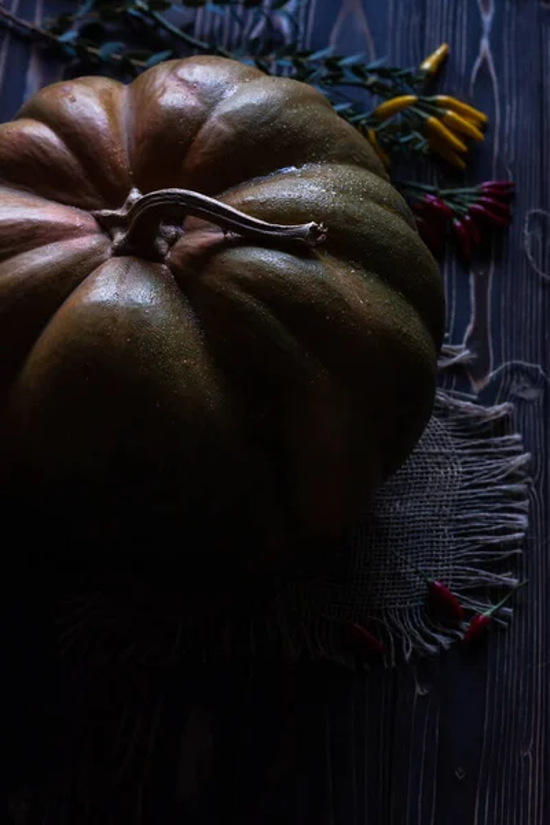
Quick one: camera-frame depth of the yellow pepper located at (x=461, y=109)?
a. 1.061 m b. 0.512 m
a.
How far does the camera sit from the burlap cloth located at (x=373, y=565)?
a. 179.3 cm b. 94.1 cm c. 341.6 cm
b.
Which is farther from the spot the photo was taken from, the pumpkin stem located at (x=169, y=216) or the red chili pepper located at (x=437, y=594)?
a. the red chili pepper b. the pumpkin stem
a.
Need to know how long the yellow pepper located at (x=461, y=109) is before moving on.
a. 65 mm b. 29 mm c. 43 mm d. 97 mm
c.
